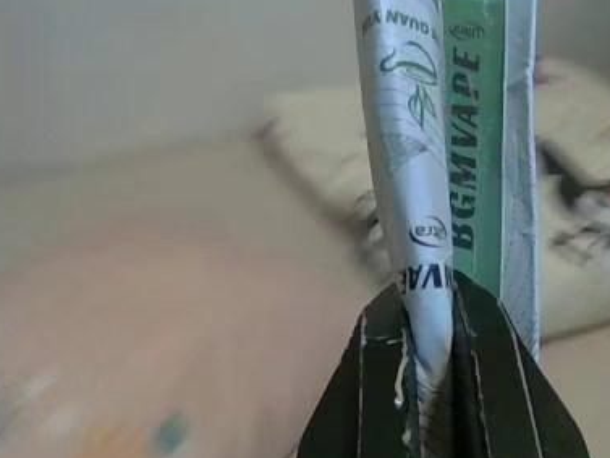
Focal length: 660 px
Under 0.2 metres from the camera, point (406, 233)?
Yes
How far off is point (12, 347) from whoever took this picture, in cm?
~53.8 centimetres
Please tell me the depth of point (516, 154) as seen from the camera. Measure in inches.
~5.1 inches
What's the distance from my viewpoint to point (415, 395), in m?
~0.079 metres
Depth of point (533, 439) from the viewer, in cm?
~7.2 centimetres
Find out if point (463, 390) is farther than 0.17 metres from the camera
No
